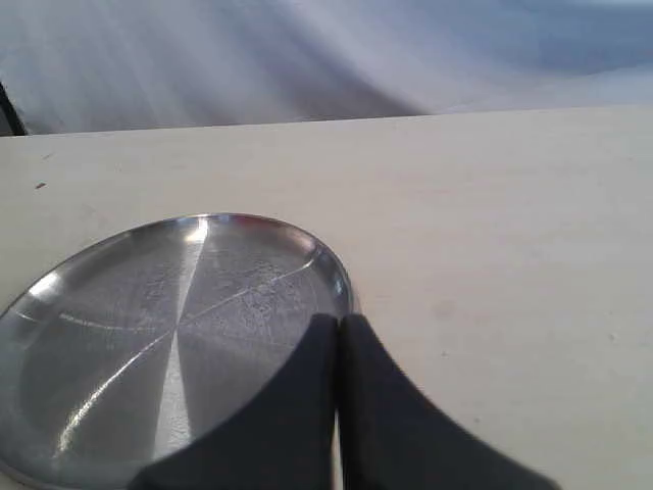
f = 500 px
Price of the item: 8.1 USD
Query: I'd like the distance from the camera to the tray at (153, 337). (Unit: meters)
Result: 0.376
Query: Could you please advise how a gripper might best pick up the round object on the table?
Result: Grip it gently by the rim.
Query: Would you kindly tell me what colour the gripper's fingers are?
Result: The gripper's fingers are black.
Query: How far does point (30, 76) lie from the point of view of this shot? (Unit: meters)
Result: 1.149
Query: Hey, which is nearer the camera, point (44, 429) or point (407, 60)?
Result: point (44, 429)
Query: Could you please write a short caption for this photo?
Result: A round metal tray rests on a pale tabletop in front of a gripper.
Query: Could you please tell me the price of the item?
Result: The price of the item is 8.1 USD.
